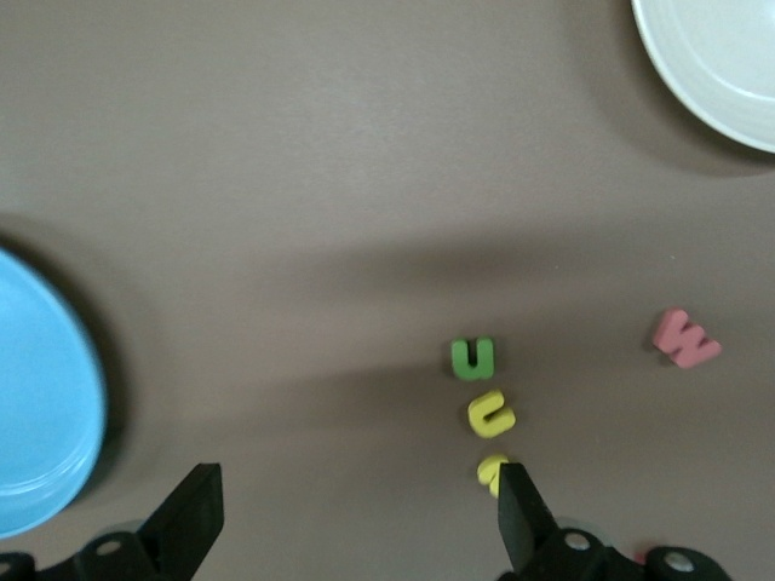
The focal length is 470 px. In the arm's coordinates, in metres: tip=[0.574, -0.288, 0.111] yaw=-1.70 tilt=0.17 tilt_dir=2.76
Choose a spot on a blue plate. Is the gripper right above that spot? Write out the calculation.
Blue plate: at (52, 386)
Spot straight below the gripper: (382, 351)
Offset right in the picture: about -0.199 m
Offset up in the picture: about -0.018 m
Picture right, in the arm's axes = (cos(yaw), sin(yaw)) = (cos(-1.70), sin(-1.70)) = (-0.129, -0.992)
Picture up, in the arm's axes = (-sin(yaw), cos(yaw)) = (0.992, -0.129)
Move = offset right * picture right + offset up * picture up = -0.199 * (-0.129, -0.992) + (-0.018) * (0.992, -0.129) = (0.008, 0.200) m
Goal = tip + move = (0.574, -0.288) + (0.008, 0.200) = (0.582, -0.088) m
Distance to move = sqrt(0.008^2 + 0.200^2) = 0.200 m
Lined up (within 0.02 m)? 0.200 >= 0.02, so no
